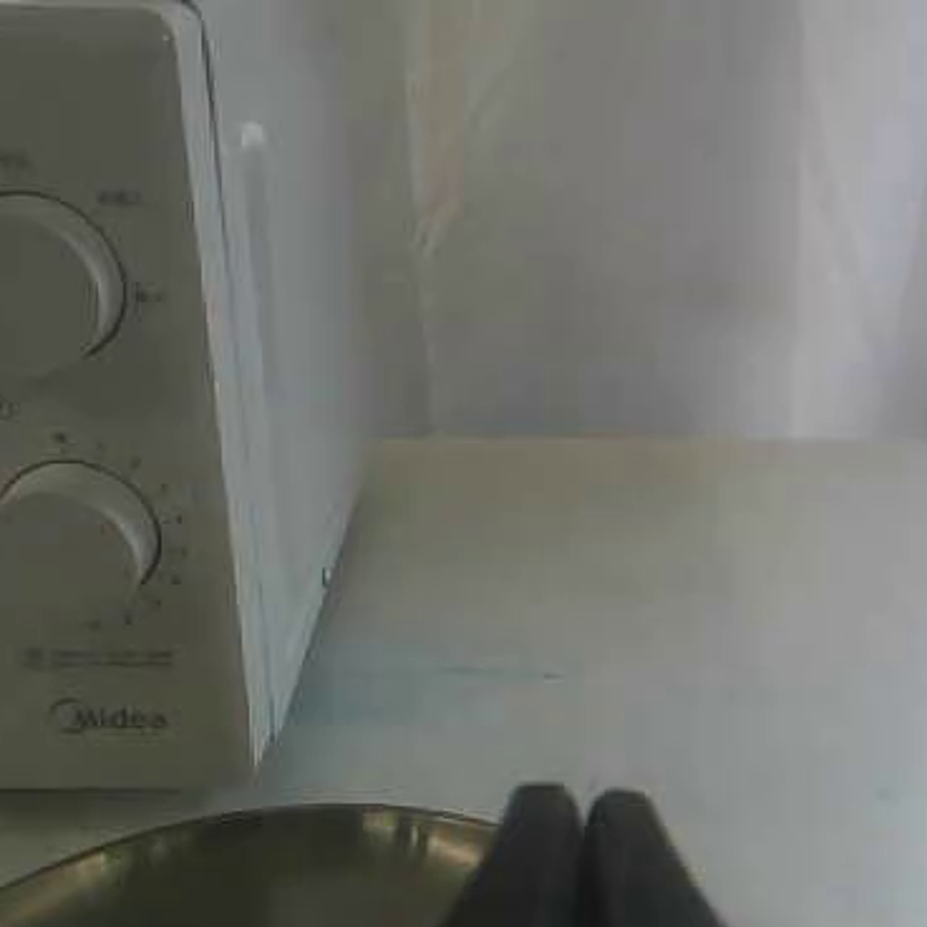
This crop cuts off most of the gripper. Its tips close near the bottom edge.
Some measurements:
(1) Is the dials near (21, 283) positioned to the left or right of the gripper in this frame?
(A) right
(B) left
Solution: (B) left
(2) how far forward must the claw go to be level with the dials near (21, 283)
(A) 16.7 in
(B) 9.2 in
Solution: (B) 9.2 in
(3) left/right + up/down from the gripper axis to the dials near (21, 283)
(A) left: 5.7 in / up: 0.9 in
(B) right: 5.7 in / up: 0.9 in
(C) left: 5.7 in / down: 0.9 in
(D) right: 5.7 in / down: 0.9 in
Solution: (A) left: 5.7 in / up: 0.9 in
